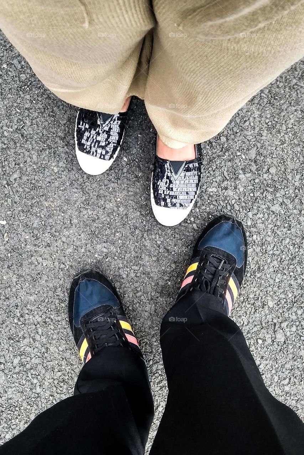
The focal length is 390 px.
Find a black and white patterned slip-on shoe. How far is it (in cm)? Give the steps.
Pixel: (175, 188)
Edges: (163, 224), (195, 144)
Span in pixels = sqrt((195 - 163)^2 + (224 - 144)^2) = 86 px
Actual span ≈ 17.3 cm
Distance = focal length * actual span / span in pixels = 390 * 17.3 / 86 = 78.5 cm
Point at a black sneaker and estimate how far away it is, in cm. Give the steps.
Pixel: (218, 261)
Edges: (210, 293), (229, 215)
Span in pixels = sqrt((229 - 210)^2 + (293 - 215)^2) = 80 px
Actual span ≈ 16.5 cm
Distance = focal length * actual span / span in pixels = 390 * 16.5 / 80 = 80.4 cm
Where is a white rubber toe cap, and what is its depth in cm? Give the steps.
Pixel: (170, 214)
Edges: (153, 213), (186, 216)
Span in pixels = sqrt((186 - 153)^2 + (216 - 213)^2) = 33 px
Actual span ≈ 6.7 cm
Distance = focal length * actual span / span in pixels = 390 * 6.7 / 33 = 79.2 cm
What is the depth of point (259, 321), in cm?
81.1
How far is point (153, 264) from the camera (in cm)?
80.9
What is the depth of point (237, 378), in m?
0.568
